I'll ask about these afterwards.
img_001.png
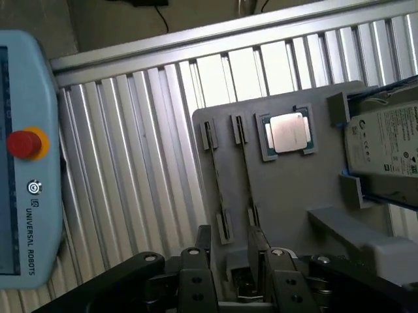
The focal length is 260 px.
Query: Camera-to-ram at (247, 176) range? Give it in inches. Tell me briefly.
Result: The ram at (247, 176) sits about 12.1in away.
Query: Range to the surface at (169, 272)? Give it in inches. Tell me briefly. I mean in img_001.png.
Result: Depth: 4.0in.
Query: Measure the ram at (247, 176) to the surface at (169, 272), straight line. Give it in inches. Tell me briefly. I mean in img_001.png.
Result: It's about 8.5in.
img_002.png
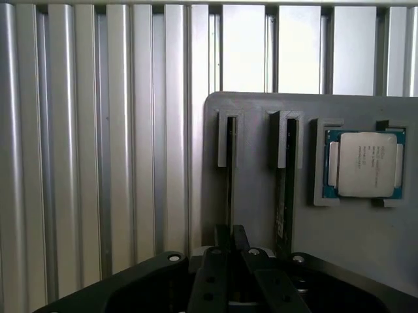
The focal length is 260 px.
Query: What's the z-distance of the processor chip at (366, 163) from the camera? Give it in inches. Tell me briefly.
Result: Its depth is about 6.4in.
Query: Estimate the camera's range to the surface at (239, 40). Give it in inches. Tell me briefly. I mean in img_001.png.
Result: That's 12.4in.
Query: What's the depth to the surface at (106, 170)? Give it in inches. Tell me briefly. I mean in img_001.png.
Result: Maybe 12.8in.
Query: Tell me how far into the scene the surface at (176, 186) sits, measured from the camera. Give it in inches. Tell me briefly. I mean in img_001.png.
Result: Maybe 12.7in.
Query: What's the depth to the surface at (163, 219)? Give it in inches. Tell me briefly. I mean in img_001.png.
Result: The camera is 12.8in from the surface at (163, 219).
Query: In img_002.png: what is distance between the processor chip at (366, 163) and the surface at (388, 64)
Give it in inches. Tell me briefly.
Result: Approximately 3.1in.
